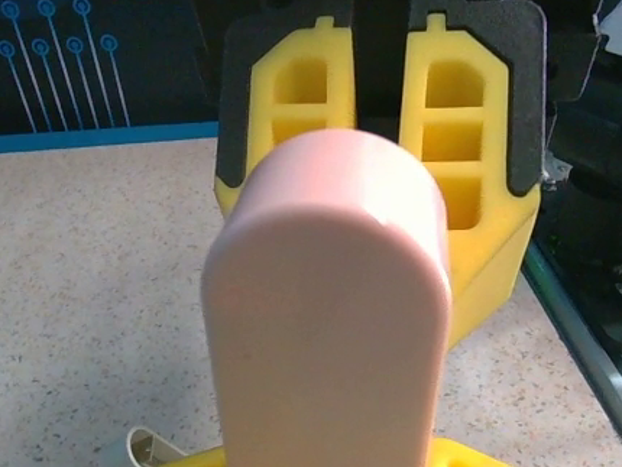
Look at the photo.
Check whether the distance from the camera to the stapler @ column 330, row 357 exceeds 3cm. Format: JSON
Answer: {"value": true}
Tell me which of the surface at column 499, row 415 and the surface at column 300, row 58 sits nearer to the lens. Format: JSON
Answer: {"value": "surface at column 300, row 58"}
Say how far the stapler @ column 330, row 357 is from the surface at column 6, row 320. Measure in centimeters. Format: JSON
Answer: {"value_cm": 41.7}
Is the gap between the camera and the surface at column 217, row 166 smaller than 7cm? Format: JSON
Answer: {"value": false}
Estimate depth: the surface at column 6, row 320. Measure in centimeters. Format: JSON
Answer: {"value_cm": 39.9}
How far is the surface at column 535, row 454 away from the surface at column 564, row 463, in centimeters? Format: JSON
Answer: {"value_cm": 1.5}
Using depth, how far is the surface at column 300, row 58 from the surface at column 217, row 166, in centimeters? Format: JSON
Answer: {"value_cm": 2.7}
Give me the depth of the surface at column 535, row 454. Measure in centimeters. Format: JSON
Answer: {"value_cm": 29.2}
